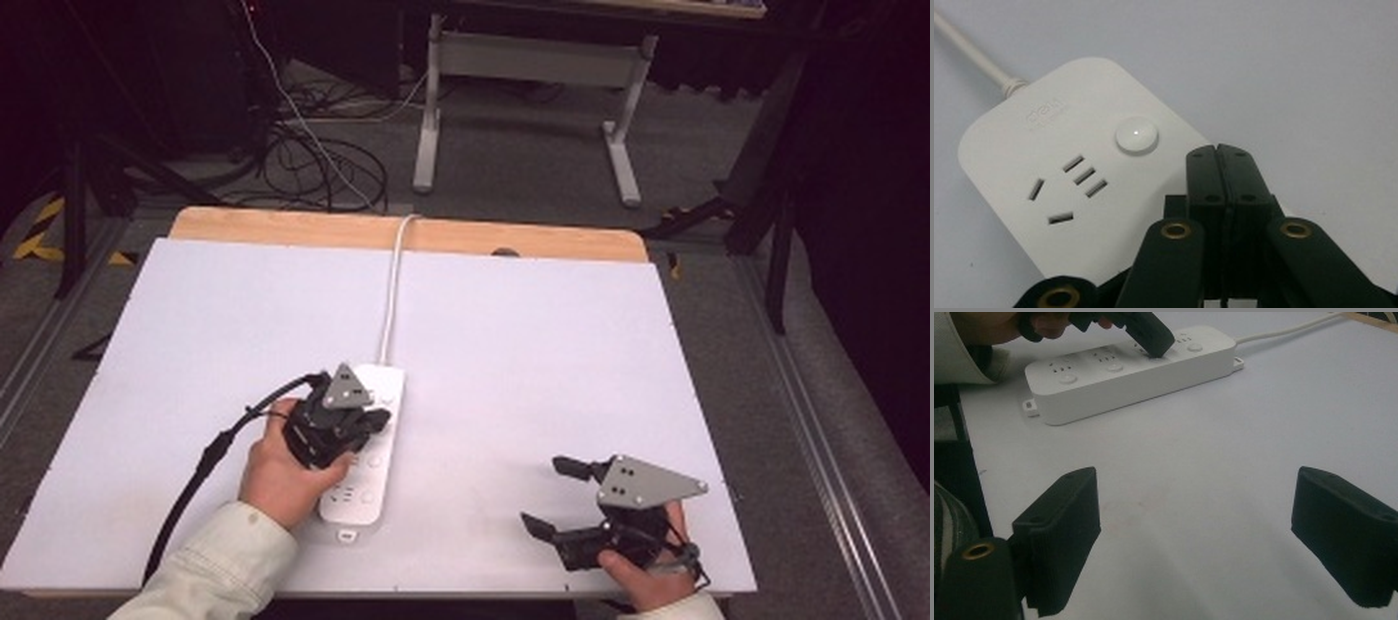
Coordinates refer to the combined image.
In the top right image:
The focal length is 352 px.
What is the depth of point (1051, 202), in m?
0.112
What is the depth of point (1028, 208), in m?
0.111
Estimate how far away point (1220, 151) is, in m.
0.111
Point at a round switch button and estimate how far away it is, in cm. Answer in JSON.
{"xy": [1137, 134], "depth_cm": 12.1}
